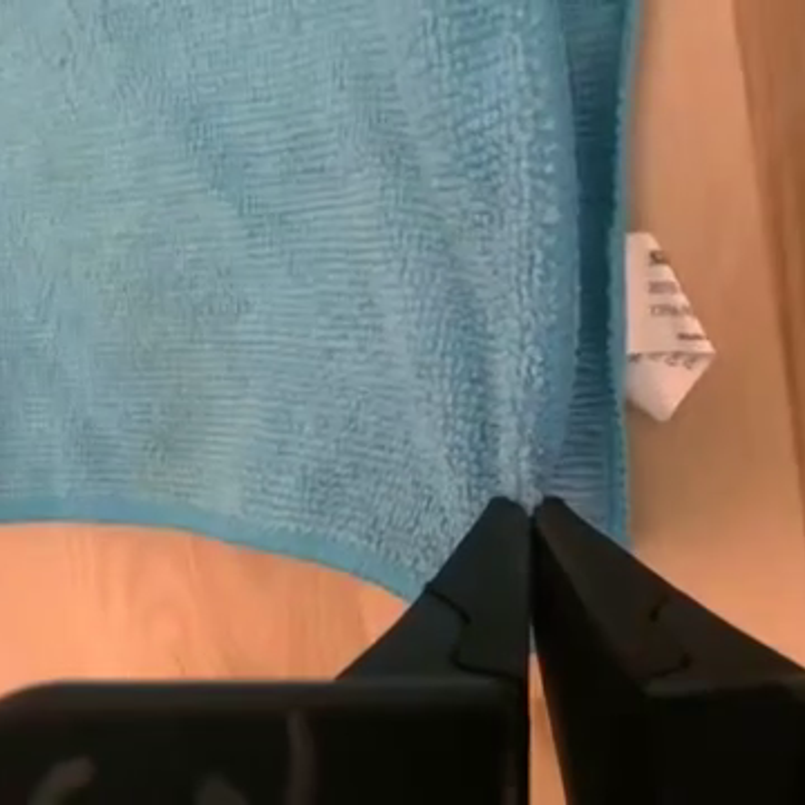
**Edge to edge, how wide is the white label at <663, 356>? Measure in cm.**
1.3

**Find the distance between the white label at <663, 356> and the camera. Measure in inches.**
5.1

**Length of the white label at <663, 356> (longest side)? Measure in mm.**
27

